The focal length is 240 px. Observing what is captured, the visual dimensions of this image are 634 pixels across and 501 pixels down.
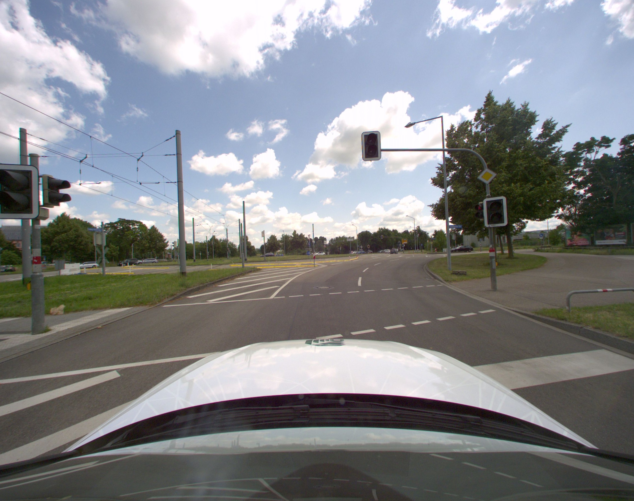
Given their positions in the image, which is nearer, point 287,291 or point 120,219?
point 287,291

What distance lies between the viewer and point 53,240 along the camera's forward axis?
50.8m

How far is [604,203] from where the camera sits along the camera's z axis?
115ft

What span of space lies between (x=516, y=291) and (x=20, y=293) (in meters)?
20.2

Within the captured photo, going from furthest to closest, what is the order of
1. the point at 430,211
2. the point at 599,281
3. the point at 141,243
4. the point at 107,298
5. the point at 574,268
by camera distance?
the point at 141,243, the point at 430,211, the point at 574,268, the point at 599,281, the point at 107,298

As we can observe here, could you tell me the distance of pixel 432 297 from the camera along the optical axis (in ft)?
24.3

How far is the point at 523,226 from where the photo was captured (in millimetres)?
25809

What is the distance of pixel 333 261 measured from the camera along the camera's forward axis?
27777mm

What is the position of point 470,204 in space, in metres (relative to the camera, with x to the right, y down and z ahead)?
(10.03, -2.98, 15.99)

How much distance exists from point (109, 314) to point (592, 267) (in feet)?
70.9

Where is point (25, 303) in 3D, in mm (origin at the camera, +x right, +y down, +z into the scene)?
(-10369, 1876, 8316)

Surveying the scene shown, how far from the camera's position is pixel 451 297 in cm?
733

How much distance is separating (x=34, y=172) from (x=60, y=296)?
7.68 metres

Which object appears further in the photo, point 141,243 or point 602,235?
point 141,243

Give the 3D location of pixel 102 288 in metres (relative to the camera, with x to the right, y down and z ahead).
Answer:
(-10.55, 1.87, 11.43)

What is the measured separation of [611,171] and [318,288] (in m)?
49.6

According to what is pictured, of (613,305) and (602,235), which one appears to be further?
(602,235)

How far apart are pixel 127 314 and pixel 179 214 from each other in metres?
9.20

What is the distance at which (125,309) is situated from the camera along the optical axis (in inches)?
254

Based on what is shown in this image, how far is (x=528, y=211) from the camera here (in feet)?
47.2

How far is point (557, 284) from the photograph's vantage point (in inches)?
334

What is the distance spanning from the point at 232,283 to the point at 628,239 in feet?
160

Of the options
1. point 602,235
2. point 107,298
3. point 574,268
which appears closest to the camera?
point 107,298
